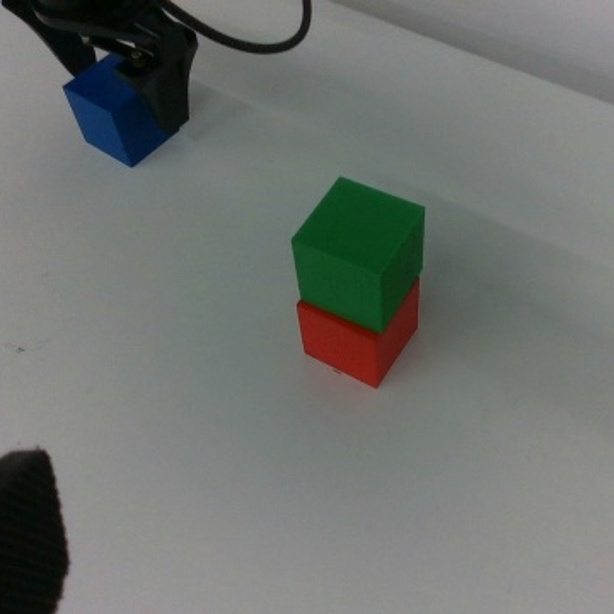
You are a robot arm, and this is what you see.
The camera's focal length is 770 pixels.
tcp to the green cube along the approach axis, how far
Roughly is fine. 0.26 m or so.
